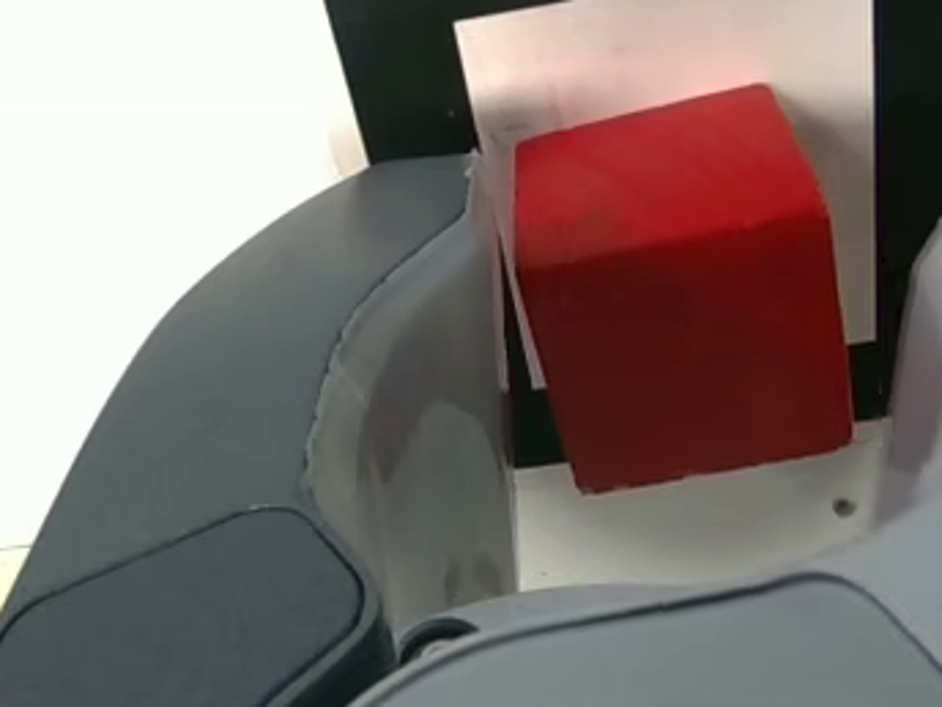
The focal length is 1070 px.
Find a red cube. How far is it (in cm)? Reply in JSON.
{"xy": [672, 264], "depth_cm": 13.6}
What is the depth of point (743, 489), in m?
0.207
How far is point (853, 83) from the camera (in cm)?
16.3
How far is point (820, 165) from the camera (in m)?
0.170
